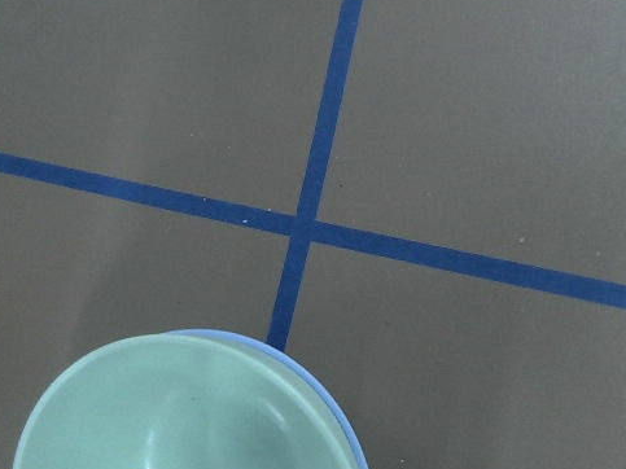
**How far apart are pixel column 138, row 143 and pixel column 55, row 336 in real space, point to point, in cm? Answer in JSON.**
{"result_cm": 10.6}

**What is the distance between the camera and pixel column 257, row 403, in cm? Answer in JSON.**
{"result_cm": 26.7}

**Quick one: depth of pixel column 613, row 439, in cm? Answer in JSON.**
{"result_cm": 25.2}

**Could you estimate how far pixel column 232, row 259 is from the camera, in cm? Answer in JSON.**
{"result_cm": 29.1}

